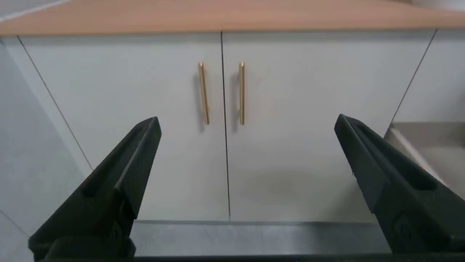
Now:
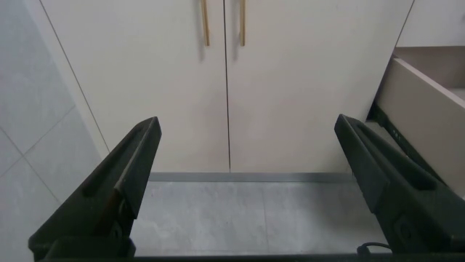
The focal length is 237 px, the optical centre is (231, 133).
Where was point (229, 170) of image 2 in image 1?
[228, 218]
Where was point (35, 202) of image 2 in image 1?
out of view
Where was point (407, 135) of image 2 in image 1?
hidden
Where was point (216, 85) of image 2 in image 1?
[216, 151]
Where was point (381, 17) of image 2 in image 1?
[381, 96]
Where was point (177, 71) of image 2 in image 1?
[177, 140]
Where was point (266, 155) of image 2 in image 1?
[265, 206]
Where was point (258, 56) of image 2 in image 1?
[257, 128]
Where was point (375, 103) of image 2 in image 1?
hidden
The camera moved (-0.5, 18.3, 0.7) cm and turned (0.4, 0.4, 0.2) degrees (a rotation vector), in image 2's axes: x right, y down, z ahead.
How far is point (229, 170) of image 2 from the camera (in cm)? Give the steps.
Match in image 1: (228, 218)
Lens distortion: small
Corrected for the turn = (228, 218) rotated by (-0.4, -0.4, -0.2) degrees = (227, 220)
Parallax in y = 220 - 170 = 50 px
Pixels from centre = 220 - 133 = 87 px
Depth = (focal length * move down - pixels from centre * move ahead) / parallax = (237 * 18.3 - 87 * 0.7) / 50 = (4337.1 - 60.9) / 50 = 4276.2 / 50 = 85.5 cm
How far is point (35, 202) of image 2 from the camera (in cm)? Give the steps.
Match in image 1: out of view, so can't triangulate
Estimated depth ~ 53.9 cm
